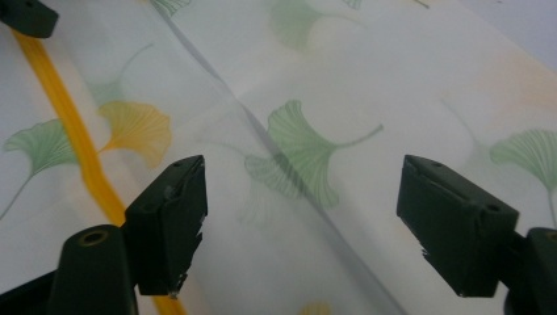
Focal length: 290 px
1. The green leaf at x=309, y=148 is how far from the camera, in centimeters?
15 cm
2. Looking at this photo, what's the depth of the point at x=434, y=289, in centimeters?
12 cm
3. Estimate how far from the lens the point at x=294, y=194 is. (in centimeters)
14 cm
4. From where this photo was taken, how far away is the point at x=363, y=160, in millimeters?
148 mm
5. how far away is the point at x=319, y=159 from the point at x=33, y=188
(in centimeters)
15 cm
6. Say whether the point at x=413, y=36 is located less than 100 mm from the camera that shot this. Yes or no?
no
